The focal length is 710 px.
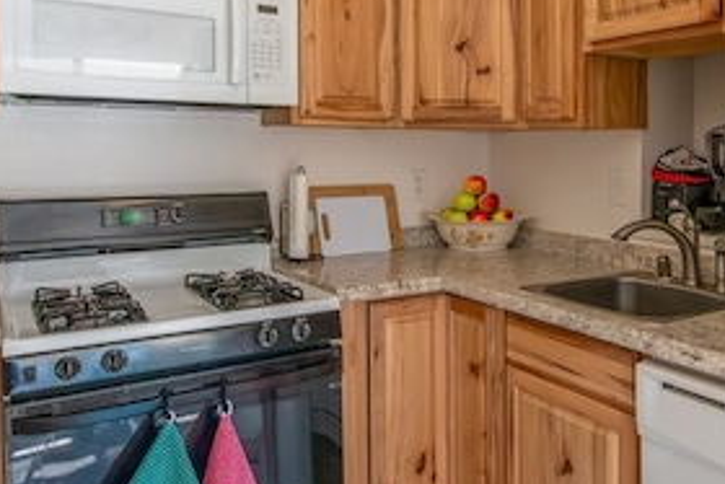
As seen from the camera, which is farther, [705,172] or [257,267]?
[257,267]

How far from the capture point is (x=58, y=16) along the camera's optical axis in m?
2.02

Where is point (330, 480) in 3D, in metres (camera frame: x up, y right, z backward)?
(-0.63, -0.06, -2.11)

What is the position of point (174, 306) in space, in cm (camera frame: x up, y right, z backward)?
(-15, -46, -206)

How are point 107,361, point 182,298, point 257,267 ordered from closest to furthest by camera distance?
point 107,361
point 182,298
point 257,267

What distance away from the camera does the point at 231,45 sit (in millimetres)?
2195

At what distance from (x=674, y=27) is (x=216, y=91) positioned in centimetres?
134

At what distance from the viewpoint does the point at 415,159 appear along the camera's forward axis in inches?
114

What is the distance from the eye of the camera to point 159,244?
239 cm

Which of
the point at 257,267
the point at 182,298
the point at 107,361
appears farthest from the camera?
the point at 257,267

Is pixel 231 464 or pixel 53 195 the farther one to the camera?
pixel 53 195

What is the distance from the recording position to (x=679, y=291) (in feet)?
6.35

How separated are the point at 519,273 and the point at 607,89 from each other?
66 centimetres

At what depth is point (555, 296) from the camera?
2.00 metres

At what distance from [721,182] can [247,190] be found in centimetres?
161

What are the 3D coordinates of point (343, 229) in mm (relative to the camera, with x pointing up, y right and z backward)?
(60, -49, -2732)

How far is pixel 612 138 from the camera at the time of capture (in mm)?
2289

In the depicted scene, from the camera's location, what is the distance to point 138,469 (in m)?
1.85

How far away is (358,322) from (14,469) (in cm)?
83

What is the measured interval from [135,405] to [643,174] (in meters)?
1.55

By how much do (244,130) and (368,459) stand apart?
1.18m

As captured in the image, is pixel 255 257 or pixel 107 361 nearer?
pixel 107 361

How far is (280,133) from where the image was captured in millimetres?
2669
